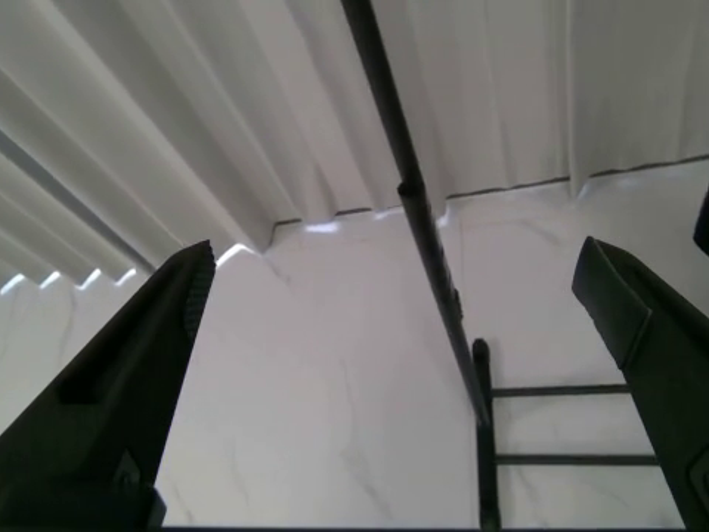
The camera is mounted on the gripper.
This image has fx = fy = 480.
- Please compute the straight-line distance between pixel x=576, y=213 and pixel x=155, y=84. In inches, please. Reply in plain English.
- The distance is about 42.7 inches.
- Is it the case that pixel x=209, y=142 is closer to the camera than pixel x=55, y=415?
- no
- What's the as-the-crow-flies distance from pixel x=55, y=415 to pixel x=446, y=105? In inches, please. Reply in plain English.
- 45.2 inches or so.
